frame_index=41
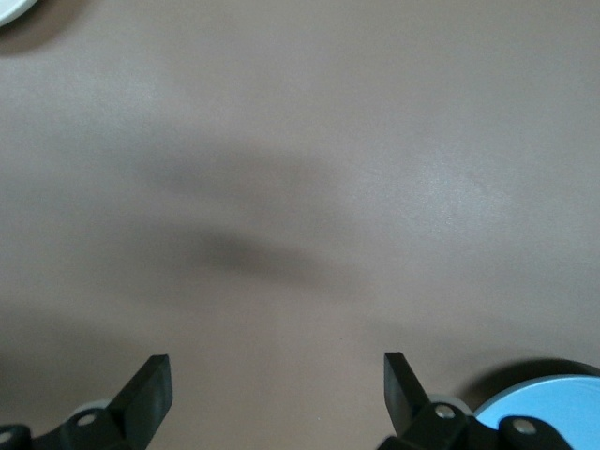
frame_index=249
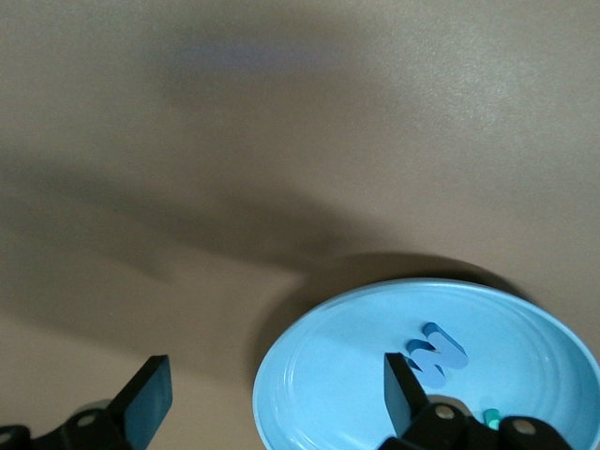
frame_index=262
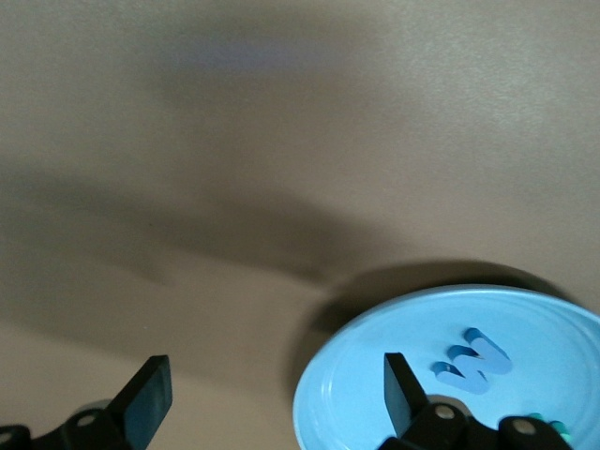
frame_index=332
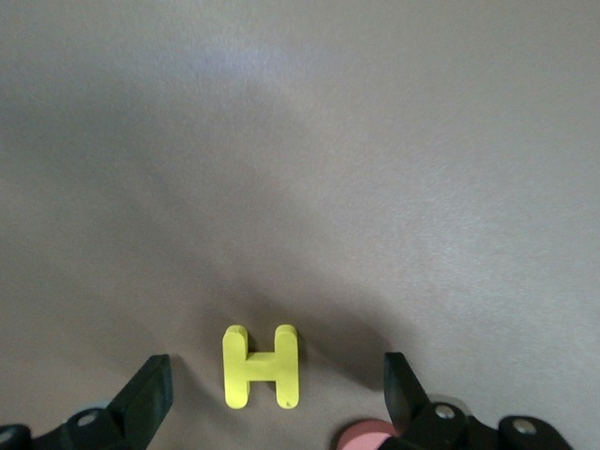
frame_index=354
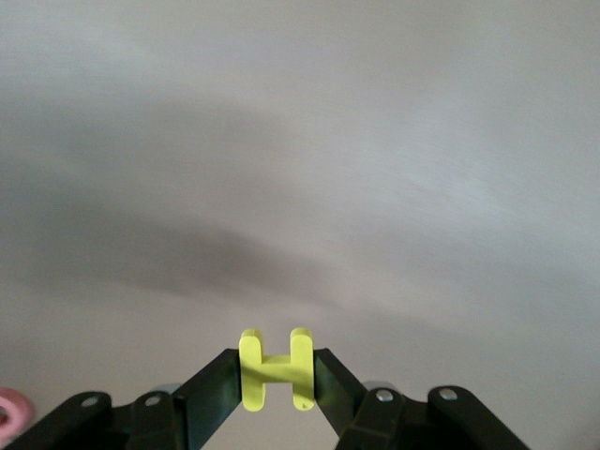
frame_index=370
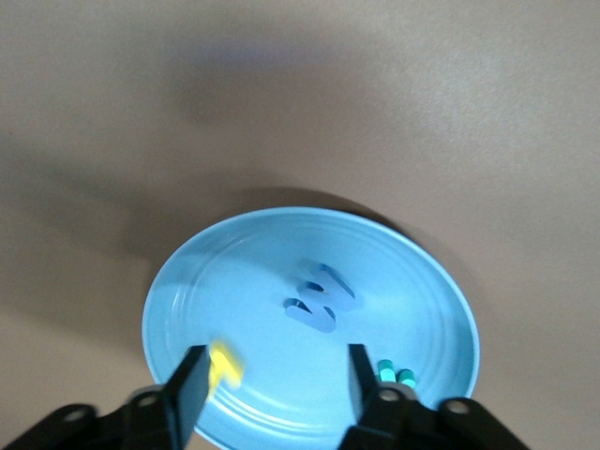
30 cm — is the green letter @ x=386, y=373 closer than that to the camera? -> yes
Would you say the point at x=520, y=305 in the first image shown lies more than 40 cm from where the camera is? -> no
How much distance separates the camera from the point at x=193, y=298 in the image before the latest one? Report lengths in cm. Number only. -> 23.9
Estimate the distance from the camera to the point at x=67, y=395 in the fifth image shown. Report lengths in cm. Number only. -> 25.1
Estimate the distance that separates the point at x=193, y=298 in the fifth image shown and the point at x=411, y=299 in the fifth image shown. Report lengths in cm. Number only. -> 14.5
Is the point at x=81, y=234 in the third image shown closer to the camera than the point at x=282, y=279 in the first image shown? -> yes
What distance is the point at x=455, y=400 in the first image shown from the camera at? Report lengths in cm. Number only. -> 30.4
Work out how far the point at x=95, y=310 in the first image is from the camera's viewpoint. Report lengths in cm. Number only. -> 31.2
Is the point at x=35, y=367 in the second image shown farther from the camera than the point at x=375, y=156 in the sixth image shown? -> yes
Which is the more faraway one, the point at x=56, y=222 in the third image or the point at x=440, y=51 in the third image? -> point at x=56, y=222 in the third image
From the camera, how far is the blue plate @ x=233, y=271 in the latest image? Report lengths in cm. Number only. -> 21.7
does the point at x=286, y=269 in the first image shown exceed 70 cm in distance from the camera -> no
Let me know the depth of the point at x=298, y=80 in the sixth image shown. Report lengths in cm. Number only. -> 17.7
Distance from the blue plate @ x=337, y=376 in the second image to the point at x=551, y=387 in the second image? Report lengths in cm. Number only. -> 12.5
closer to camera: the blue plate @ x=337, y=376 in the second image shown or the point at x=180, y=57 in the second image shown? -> point at x=180, y=57 in the second image shown
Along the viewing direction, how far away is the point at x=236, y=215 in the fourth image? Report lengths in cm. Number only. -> 14.3
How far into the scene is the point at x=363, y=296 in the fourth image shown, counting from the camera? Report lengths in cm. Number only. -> 14.4
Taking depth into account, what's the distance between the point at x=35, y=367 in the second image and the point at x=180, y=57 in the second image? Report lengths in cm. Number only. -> 25.1
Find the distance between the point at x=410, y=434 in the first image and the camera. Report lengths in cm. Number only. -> 9.3
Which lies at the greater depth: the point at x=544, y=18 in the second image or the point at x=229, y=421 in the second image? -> point at x=229, y=421 in the second image
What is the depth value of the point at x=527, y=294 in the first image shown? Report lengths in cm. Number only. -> 28.9
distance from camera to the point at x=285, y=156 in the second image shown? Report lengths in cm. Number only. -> 18.1
